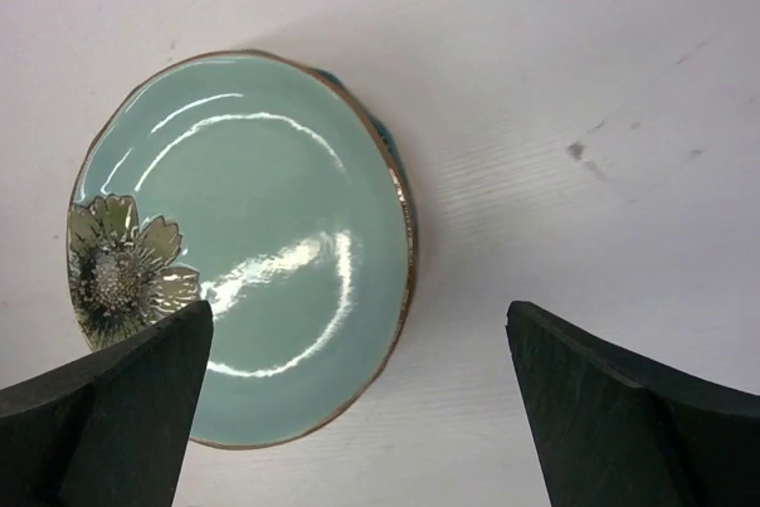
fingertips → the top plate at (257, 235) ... 5 inches
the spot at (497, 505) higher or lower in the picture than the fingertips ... lower
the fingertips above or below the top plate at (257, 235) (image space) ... below
